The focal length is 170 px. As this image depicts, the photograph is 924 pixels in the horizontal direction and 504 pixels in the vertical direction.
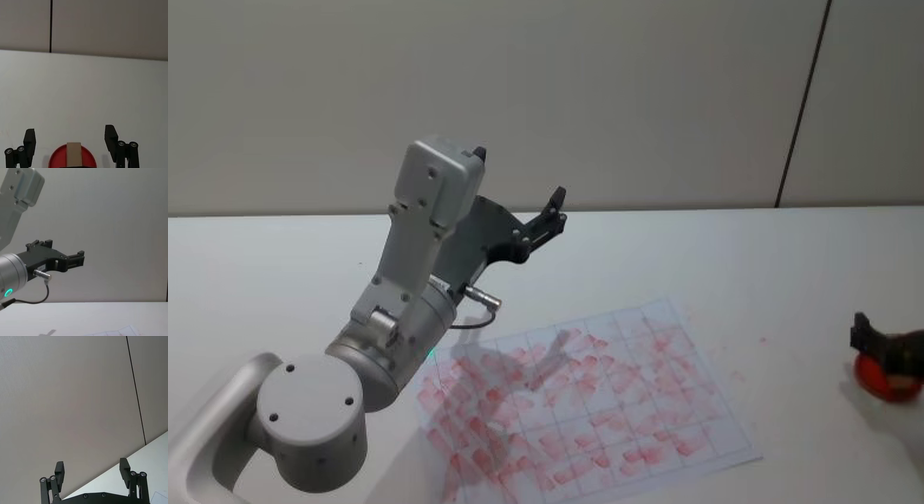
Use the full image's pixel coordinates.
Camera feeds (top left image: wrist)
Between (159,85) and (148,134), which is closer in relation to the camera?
(148,134)

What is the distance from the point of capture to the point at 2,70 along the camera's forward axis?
13.30 inches

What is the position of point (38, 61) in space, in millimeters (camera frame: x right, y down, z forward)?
(-103, -51, 372)

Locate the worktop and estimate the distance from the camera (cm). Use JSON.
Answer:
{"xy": [70, 89], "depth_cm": 33.7}

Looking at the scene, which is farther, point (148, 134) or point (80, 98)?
point (80, 98)

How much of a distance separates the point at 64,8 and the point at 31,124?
23.2 cm

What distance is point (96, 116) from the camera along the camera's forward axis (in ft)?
0.986

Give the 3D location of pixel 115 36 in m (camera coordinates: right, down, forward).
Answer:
(0.068, -0.106, 0.390)

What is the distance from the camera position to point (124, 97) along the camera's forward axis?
1.130 ft

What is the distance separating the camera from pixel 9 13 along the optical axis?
13.02 inches

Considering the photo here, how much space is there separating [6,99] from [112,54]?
268 mm

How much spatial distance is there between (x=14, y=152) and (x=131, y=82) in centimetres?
29.6

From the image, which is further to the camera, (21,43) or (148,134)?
(21,43)

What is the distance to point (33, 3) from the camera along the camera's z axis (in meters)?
0.322

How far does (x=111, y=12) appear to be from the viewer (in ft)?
1.144

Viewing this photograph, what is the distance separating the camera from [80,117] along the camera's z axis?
0.964 ft

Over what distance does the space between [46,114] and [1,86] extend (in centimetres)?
10.8

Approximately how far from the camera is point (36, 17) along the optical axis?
0.342 meters
